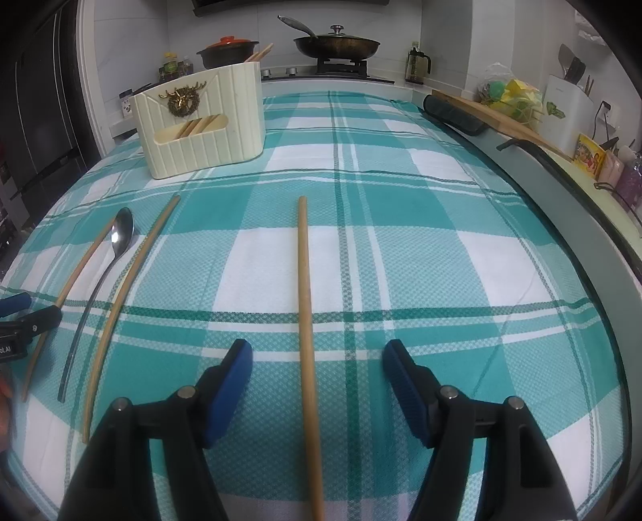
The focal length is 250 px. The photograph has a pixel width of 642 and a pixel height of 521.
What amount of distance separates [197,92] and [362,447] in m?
0.32

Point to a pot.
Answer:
(227,50)

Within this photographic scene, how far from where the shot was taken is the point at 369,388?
0.351ft

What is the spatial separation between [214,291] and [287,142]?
253 millimetres

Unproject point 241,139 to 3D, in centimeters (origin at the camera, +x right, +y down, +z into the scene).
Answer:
(-8.6, -15.8, 24.2)

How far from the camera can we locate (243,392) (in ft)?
0.35

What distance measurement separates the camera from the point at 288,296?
142mm

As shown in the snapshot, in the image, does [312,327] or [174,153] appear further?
[174,153]

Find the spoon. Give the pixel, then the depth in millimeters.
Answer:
(120, 237), 164 millimeters

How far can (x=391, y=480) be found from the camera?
77 millimetres

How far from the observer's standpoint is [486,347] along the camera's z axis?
11.5 cm

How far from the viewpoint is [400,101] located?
542 mm

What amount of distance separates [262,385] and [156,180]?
296 millimetres

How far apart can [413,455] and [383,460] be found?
14mm

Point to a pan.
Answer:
[337,44]

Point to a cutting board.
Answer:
(498, 116)

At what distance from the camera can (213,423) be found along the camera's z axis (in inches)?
2.51

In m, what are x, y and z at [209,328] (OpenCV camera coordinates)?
(-0.060, 0.029, 0.128)

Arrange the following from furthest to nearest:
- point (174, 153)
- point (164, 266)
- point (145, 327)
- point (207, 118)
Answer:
point (174, 153)
point (207, 118)
point (164, 266)
point (145, 327)

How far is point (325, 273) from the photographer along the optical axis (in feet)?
0.50

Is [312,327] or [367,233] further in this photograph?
[367,233]
